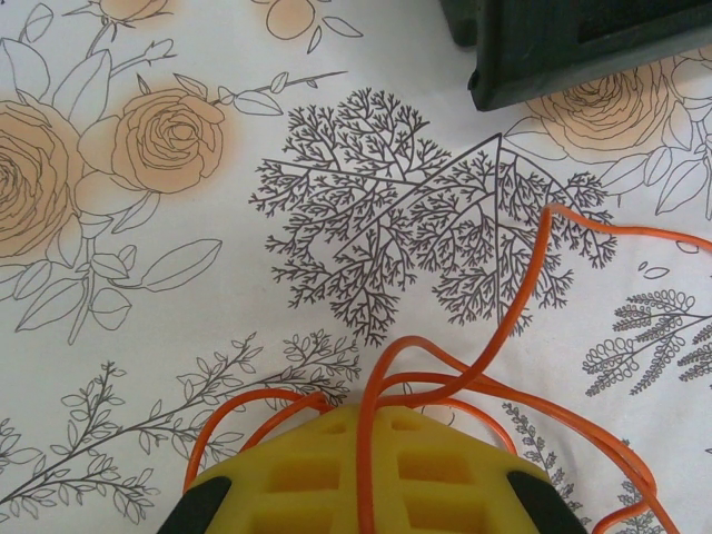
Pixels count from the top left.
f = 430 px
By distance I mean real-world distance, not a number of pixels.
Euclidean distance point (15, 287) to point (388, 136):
9 centimeters
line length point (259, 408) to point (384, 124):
7 centimeters
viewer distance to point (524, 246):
10 centimeters
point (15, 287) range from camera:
10 centimeters
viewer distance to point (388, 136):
10 centimeters
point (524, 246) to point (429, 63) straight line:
5 centimeters
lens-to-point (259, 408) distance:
10 centimeters
